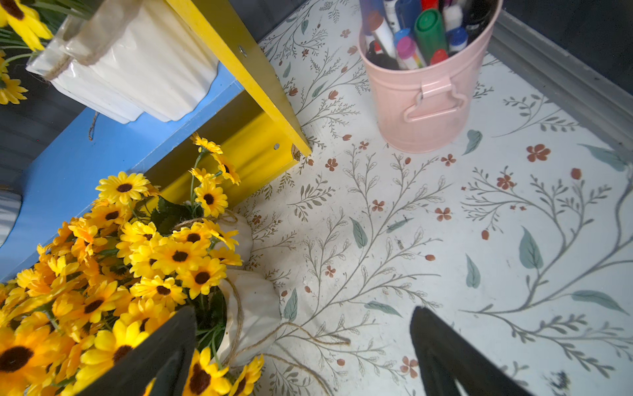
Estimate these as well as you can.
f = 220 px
**Question:** Pushing the blue board at (62, 176) from its right side in the image, would it travel toward the edge or the middle of the photo?
**Answer:** The edge.

**Question:** Stitching this image onto the right end of a panorama, would the blue board at (62, 176) sit nearer the stitch line than the far edge?
**Answer:** Yes.

